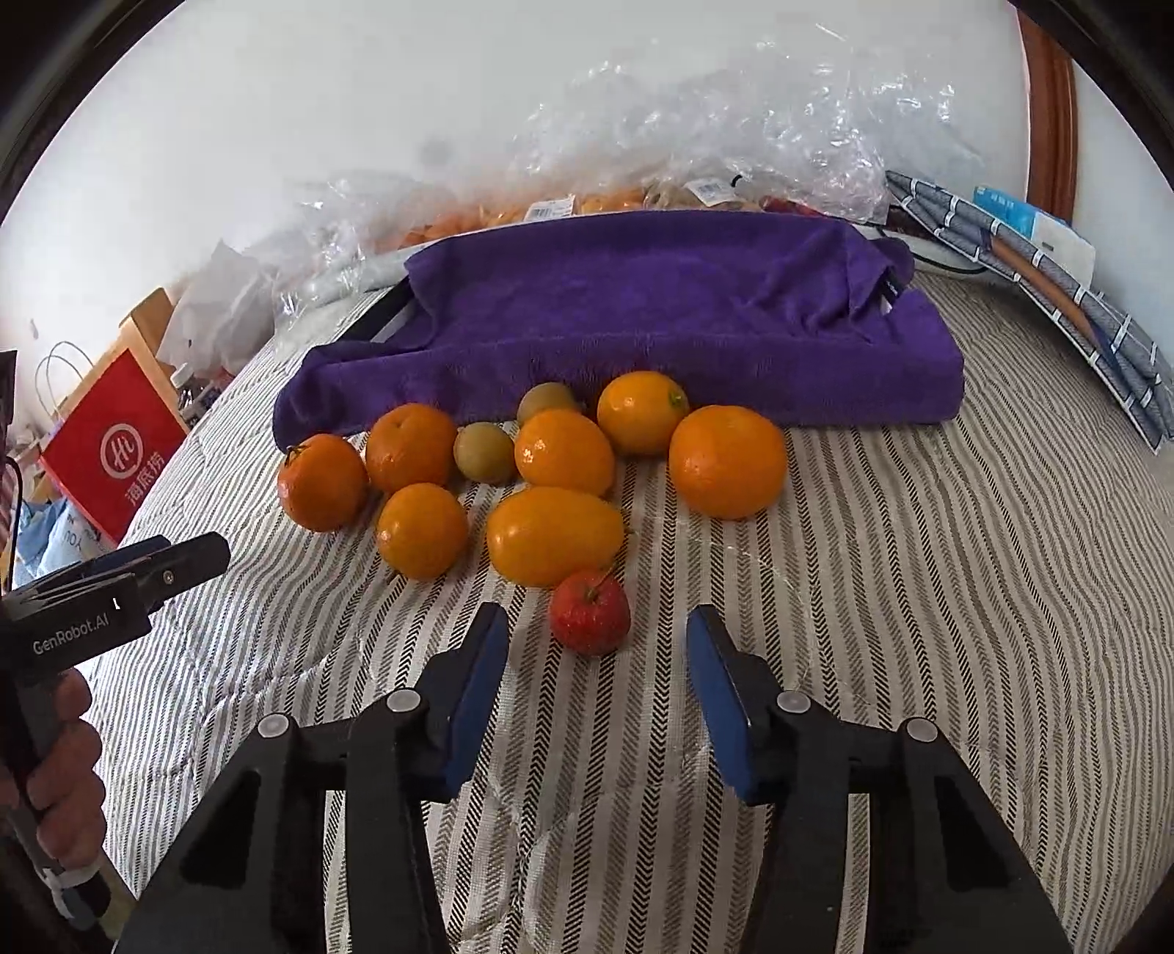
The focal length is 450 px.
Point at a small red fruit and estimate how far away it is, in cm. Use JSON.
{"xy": [588, 614], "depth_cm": 11.7}
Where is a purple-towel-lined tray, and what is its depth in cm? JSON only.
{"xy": [768, 312], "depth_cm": 21.8}
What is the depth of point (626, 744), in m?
0.108
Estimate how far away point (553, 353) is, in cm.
17.4
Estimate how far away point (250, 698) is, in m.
0.125
